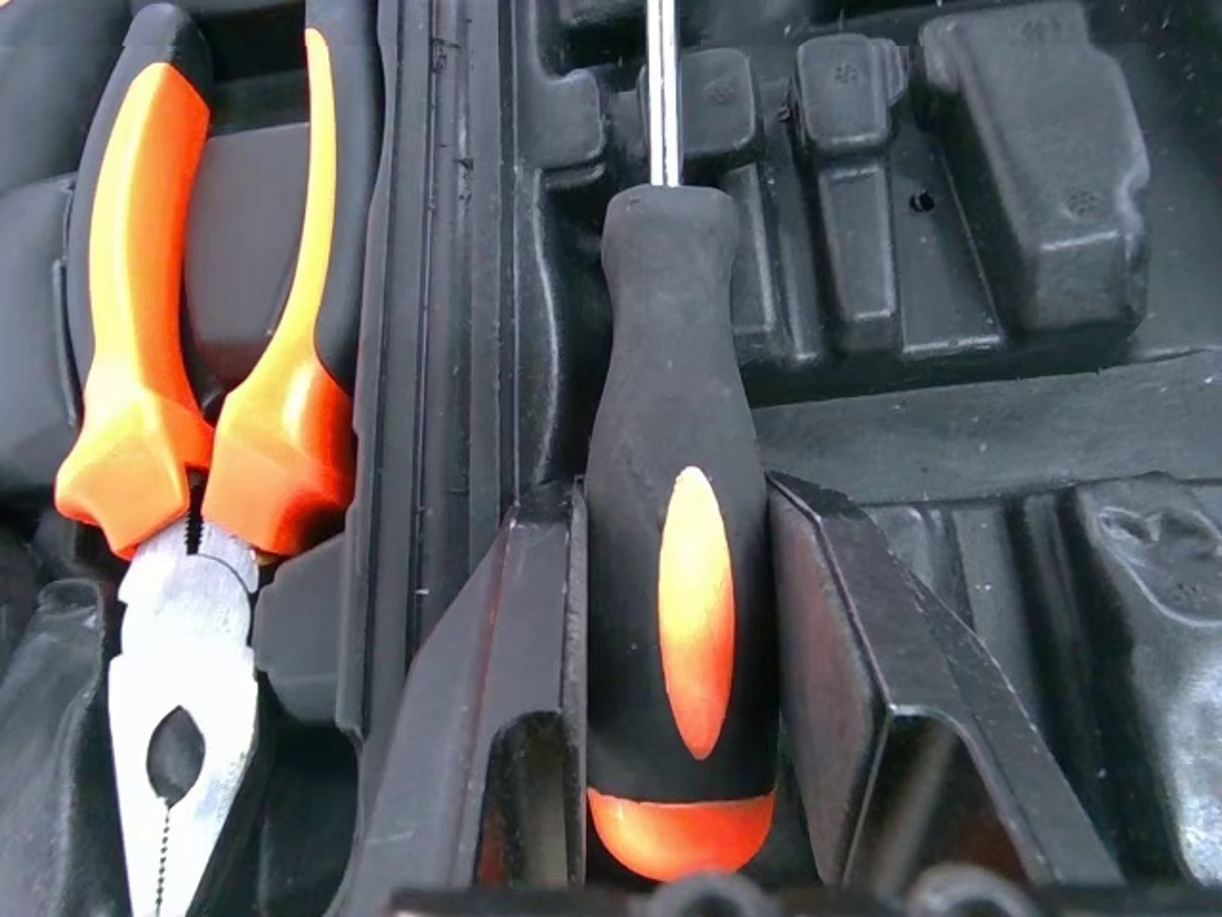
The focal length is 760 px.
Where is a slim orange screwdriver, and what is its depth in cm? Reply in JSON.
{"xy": [680, 574], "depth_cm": 7.8}
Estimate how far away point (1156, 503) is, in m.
0.088
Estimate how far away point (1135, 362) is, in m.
0.104
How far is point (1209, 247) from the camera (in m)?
0.105
